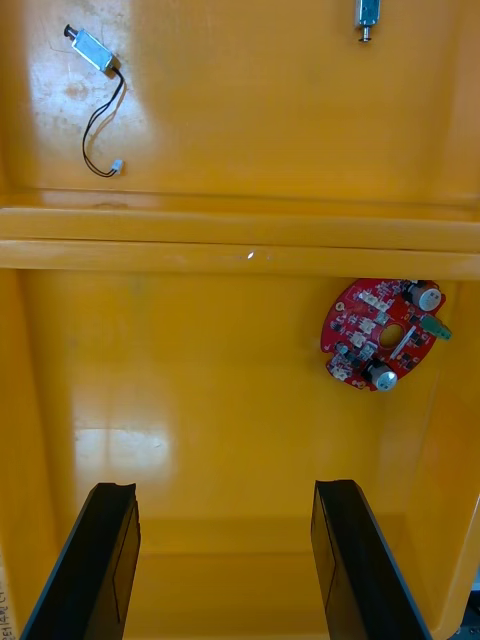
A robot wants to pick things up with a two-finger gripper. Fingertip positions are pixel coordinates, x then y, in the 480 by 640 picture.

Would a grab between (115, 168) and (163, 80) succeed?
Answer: No

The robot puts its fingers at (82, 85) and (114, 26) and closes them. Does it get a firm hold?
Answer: Yes

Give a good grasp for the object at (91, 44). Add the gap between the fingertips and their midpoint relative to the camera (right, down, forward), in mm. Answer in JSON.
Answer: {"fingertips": [[74, 76], [105, 22]], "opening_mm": 33, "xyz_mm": [-78, -145, 216]}

